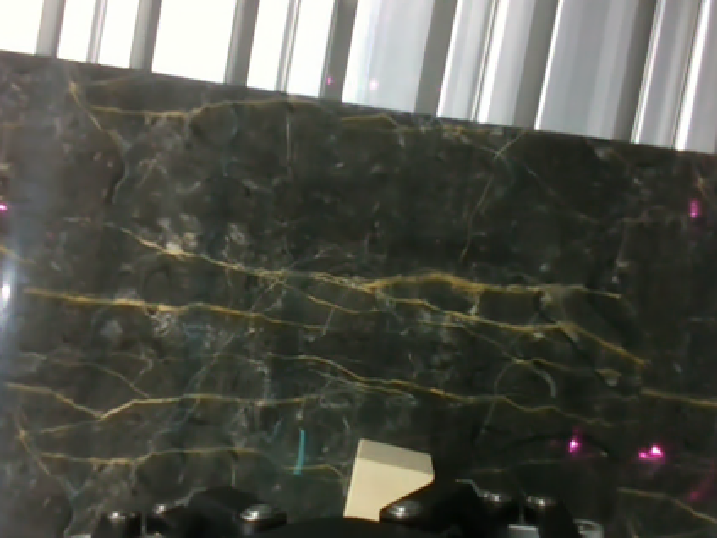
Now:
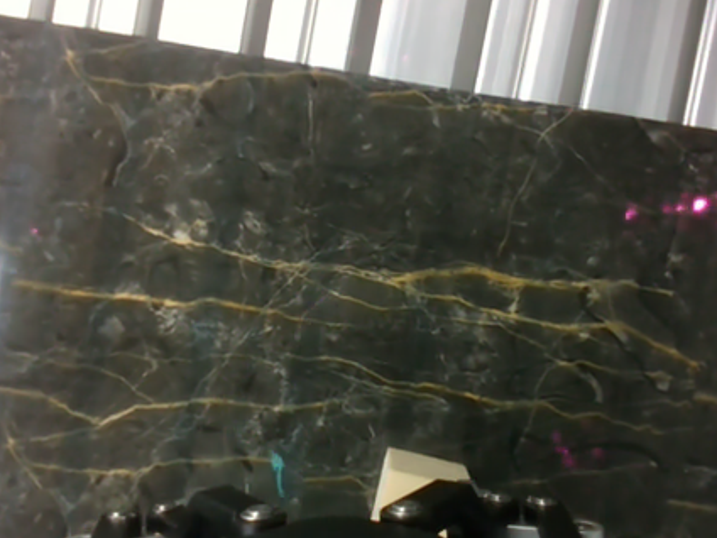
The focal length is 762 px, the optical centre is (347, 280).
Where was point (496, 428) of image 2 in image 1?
[459, 421]
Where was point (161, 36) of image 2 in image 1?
[154, 69]
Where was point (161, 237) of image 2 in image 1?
[155, 248]
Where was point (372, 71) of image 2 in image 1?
[344, 98]
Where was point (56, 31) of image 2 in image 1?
[61, 65]
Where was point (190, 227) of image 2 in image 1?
[181, 239]
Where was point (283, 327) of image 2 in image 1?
[265, 329]
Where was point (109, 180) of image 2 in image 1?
[108, 197]
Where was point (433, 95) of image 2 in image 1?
[399, 119]
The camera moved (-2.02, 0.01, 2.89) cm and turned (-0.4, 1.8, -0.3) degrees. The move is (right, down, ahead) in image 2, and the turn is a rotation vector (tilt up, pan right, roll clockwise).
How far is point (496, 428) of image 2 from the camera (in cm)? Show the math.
Match in image 1: (459, 421)
Lens distortion: small
Without the rotation = (459, 421) rotated by (0.4, -1.8, 0.3) degrees = (434, 415)
Disparity in x = 434 - 496 = -62 px
Pixels from centre = 434 - 347 = 87 px
Depth = (focal length * move right - pixels from centre * move ahead) / disparity = (762 * (-2.02) - 87 * 2.89) / (-62) = (-1539.24 - 251.43) / (-62) = -1790.67 / (-62) = 28.9 cm
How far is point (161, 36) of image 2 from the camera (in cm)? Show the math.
Match in image 1: (154, 69)
Lens distortion: small
Without the rotation = (154, 69) rotated by (0.4, -1.8, 0.3) degrees = (129, 60)
Disparity in x = 129 - 161 = -32 px
Pixels from centre = 129 - 347 = -218 px
Depth = (focal length * move right - pixels from centre * move ahead) / disparity = (762 * (-2.02) - (-218) * 2.89) / (-32) = (-1539.24 - (-630.02)) / (-32) = -909.22 / (-32) = 28.4 cm
